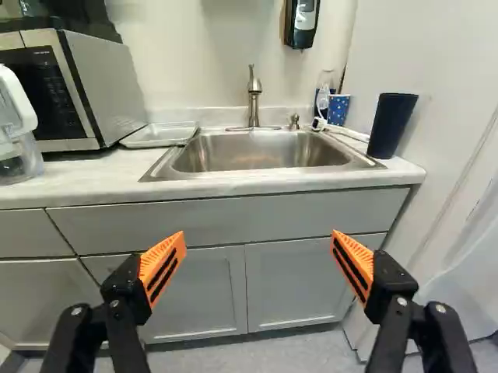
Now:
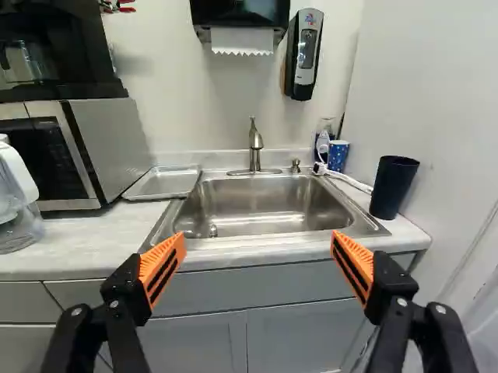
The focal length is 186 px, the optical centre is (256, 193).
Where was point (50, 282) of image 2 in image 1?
[53, 209]
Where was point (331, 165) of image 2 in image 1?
[331, 121]
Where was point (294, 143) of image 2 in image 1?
[293, 100]
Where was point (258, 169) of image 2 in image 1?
[257, 124]
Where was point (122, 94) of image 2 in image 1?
[116, 38]
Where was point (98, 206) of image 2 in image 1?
[97, 147]
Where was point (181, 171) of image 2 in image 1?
[178, 126]
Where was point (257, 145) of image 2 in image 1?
[255, 88]
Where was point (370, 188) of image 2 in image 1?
[369, 136]
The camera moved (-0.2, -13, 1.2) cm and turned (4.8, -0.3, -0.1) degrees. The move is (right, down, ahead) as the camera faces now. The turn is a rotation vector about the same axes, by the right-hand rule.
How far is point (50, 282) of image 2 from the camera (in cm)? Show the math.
Match in image 1: (53, 209)
Lens distortion: too large to triangulate
Depth ~ 40.0 cm
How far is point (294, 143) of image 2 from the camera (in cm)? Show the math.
Match in image 1: (293, 100)
Lens distortion: small
Without the rotation = (293, 100) rotated by (-4.8, 0.3, 0.1) degrees = (293, 119)
Shift in y = 119 - 143 = -24 px
Pixels from centre = 119 - 193 = -74 px
Depth = (focal length * move down - pixels from centre * move ahead) / shift = (186 * (-13) - (-74) * 1.2) / (-24) = (-2418 - (-88.8)) / (-24) = -2329.2 / (-24) = 97.0 cm
